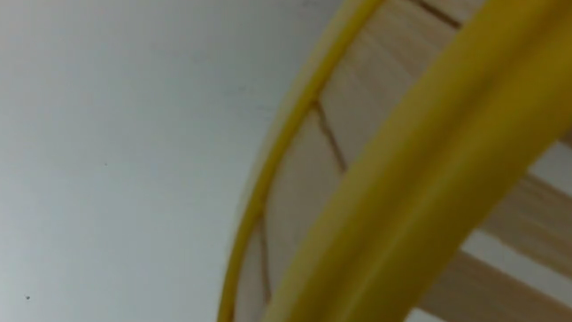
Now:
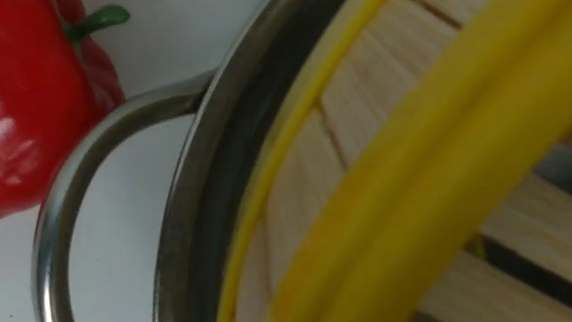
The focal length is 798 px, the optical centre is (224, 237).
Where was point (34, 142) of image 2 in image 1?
out of view
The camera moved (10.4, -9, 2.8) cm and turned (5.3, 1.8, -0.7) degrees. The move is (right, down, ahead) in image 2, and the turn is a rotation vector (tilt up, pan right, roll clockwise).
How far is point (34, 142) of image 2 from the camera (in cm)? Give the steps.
Match in image 1: out of view, so can't triangulate
Depth ≈ 19.7 cm
